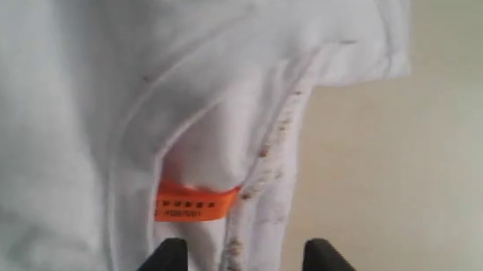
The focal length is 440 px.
Query: How far must I translate sideways so my jaws align with the collar @ x=268, y=152? Tell me briefly.
Result: The TCP must translate sideways to align with the collar @ x=268, y=152, by 1.3 centimeters right.
Query: Would moving the gripper 19 centimeters in its pointing direction leave it still before the collar @ x=268, y=152? Yes or no?
Result: No
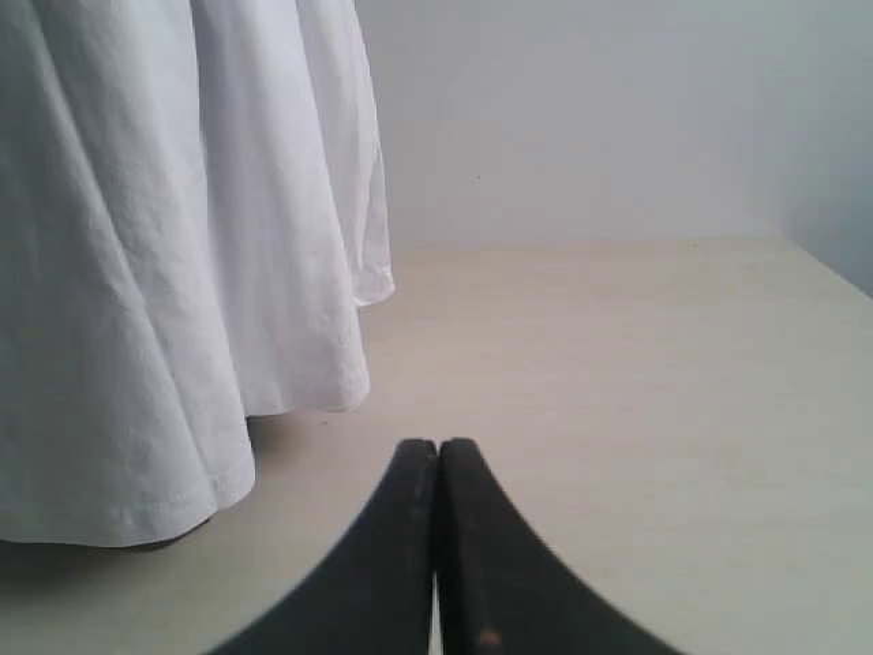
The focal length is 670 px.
Query: How far must I translate sideways so my jaws align with the shirt @ x=152, y=273? Tell me briefly.
Result: The TCP must translate sideways to align with the shirt @ x=152, y=273, by 10.3 centimeters left.
Query: Would moving the gripper 9.4 centimeters in its pointing direction leave it still before the shirt @ x=152, y=273? Yes or no?
Result: Yes
